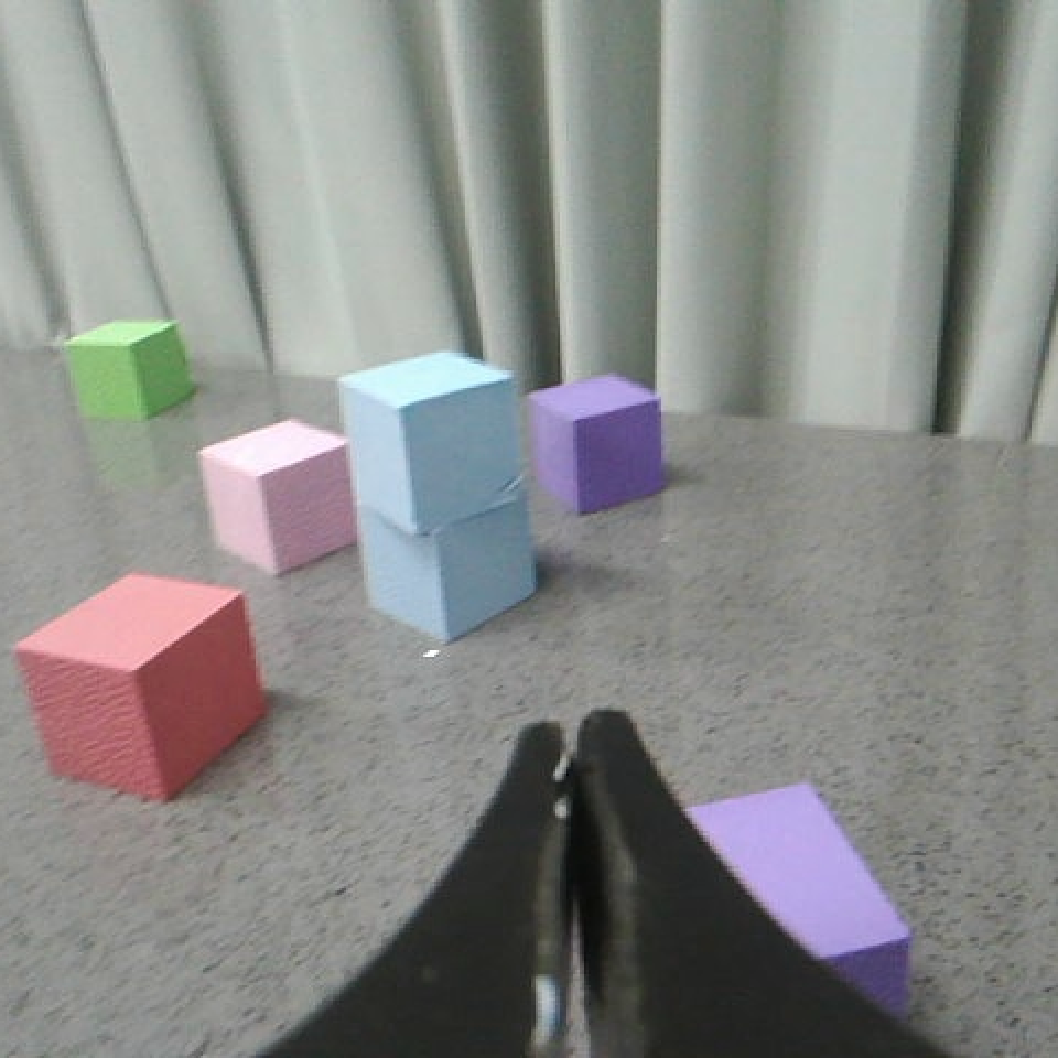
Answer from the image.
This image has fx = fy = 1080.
After a horizontal flip of the picture, which one should I tell a viewer is the rightmost, the pale blue block at (x=428, y=419) or the purple cube at (x=596, y=428)?
a) the purple cube
b) the pale blue block
b)
If I poke the left side of the purple cube at (x=596, y=428), as seen in the image, does it move closer to the pale blue block at (x=428, y=419)?
a) no
b) yes
a)
